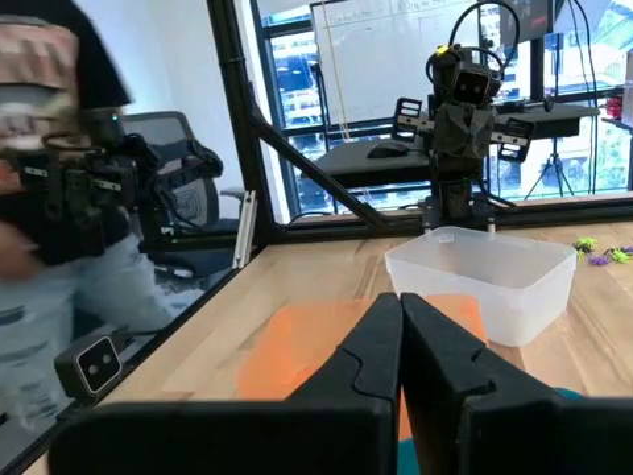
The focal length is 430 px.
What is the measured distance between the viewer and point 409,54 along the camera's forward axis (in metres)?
3.055

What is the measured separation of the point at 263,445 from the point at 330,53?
3516 millimetres

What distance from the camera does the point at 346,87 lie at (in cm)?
327.5

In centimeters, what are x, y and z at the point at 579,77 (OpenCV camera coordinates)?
(185.3, -113.3, 281.4)

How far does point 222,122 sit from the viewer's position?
3.408 meters

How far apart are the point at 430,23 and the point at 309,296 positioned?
2.974m

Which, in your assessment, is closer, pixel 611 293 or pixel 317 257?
pixel 611 293

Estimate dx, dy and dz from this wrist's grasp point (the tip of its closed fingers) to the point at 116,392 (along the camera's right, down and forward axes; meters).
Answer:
(-0.222, 0.138, 0.345)

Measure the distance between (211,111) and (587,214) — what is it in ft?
10.259

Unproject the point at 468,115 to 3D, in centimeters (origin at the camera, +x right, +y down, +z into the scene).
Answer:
(19.5, -15.6, 52.8)

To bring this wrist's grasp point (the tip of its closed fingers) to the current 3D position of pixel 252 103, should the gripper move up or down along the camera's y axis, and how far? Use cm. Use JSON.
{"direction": "up", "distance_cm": 25.6}

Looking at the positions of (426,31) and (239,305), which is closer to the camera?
(239,305)

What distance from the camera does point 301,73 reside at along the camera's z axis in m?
3.645

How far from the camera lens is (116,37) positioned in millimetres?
2675

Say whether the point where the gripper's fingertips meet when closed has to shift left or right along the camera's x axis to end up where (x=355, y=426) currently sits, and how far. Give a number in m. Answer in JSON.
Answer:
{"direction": "left", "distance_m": 0.019}

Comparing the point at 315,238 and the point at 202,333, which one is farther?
the point at 315,238

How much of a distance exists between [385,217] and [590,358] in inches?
18.28

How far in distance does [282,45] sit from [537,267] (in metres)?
3.637

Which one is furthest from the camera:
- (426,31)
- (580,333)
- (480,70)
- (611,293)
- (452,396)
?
(426,31)

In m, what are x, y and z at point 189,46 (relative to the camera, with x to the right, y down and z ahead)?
(-0.930, -1.409, 3.260)

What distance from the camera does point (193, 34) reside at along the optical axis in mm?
3236

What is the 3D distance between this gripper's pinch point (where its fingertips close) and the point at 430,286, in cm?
36.5

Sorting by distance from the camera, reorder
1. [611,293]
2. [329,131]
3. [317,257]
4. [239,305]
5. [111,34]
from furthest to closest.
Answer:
[329,131] > [111,34] > [317,257] > [239,305] > [611,293]

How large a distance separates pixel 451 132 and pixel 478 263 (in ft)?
0.563

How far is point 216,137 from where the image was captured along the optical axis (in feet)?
11.314

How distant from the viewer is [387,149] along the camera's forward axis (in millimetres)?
1241

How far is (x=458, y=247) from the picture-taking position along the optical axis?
1.831 feet
